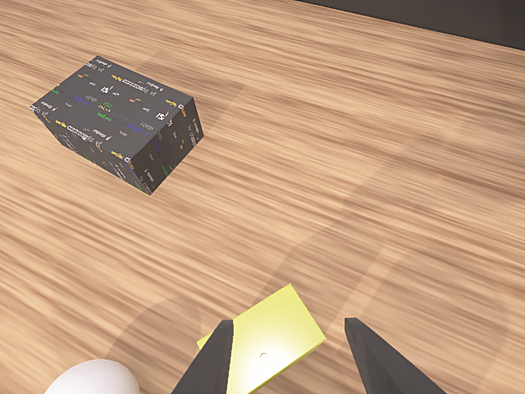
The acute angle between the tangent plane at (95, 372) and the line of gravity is 40 deg.
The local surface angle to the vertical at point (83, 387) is 61 deg.
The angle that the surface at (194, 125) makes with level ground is 90 deg.
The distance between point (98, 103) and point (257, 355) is 26 centimetres.
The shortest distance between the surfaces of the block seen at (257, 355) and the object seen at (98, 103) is 15 centimetres.
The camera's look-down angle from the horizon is 59 deg.
